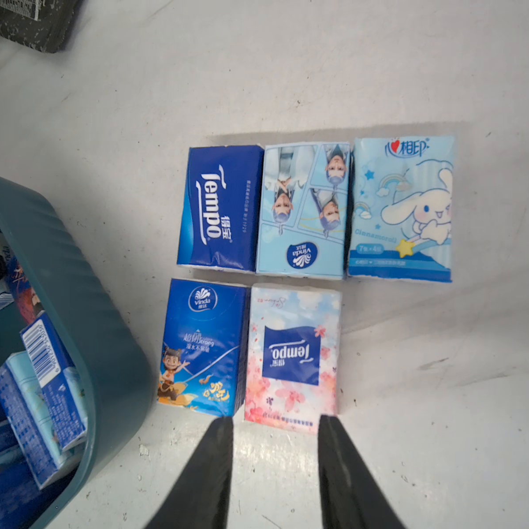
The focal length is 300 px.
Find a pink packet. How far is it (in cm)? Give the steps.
Pixel: (291, 353)
Endpoints: (248, 357), (336, 361)
Apparent size = sqrt((336 - 248)^2 + (361 - 357)^2) = 88 px
True size ≈ 5.1 cm
Depth = focal length * true size / apparent size = 300 * 5.1 / 88 = 17.4 cm
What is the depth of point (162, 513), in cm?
6.0
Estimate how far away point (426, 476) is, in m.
0.167
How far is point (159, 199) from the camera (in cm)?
23.0
